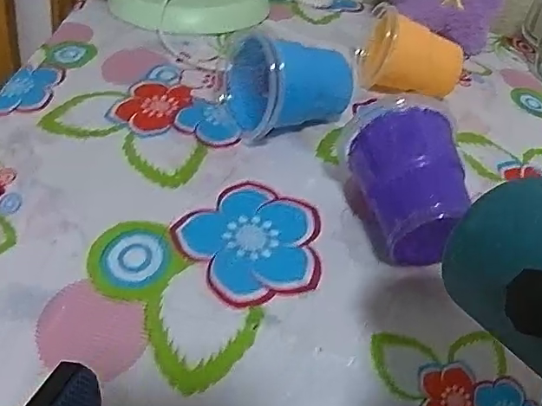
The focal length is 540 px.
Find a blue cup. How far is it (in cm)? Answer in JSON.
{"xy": [280, 85], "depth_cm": 33.6}
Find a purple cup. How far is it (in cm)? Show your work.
Position in the image: (401, 147)
Opposite edges: (388, 102), (429, 264)
Apparent size = √((429 - 388)² + (264 - 102)²) = 167 px
Physical size ≈ 9.7 cm
Depth = focal length × physical size / apparent size = 540 × 9.7 / 167 = 31.4 cm
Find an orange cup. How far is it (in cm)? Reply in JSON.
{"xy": [401, 57], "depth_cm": 42.7}
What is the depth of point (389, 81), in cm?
44.7
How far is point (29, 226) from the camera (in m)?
0.28
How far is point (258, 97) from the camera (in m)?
0.38
